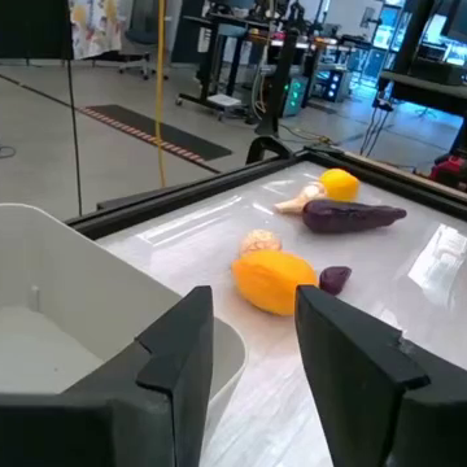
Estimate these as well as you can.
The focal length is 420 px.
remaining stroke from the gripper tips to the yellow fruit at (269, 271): 0.222m
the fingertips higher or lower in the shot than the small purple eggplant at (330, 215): lower
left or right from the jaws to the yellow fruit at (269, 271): right
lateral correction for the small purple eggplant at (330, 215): right
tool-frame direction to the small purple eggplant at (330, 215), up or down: down
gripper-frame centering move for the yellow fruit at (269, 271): 0.035m to the right and 0.090m down
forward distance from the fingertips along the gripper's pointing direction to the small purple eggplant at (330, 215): 0.385m
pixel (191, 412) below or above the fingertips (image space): below
